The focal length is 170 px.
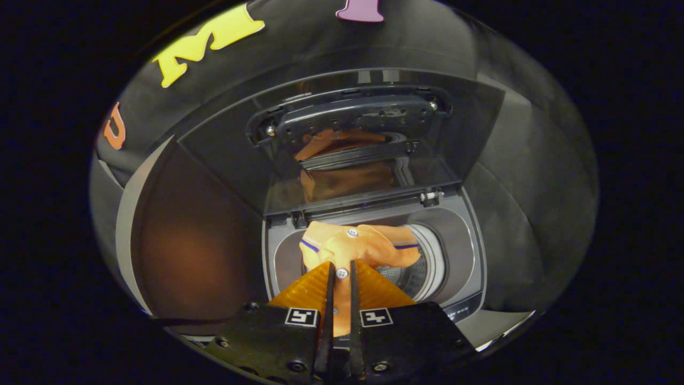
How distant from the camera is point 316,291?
0.294 ft
